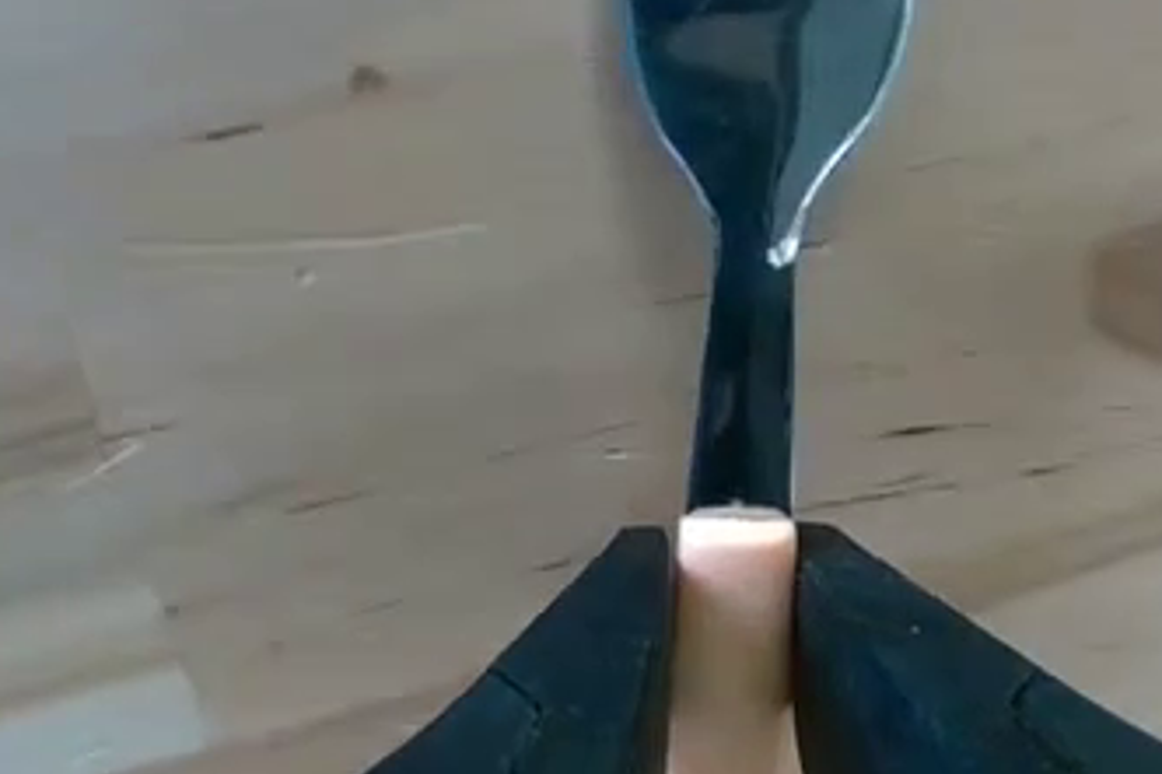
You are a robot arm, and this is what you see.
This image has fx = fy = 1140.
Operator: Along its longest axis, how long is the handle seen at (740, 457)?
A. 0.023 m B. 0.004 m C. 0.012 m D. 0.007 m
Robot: A.
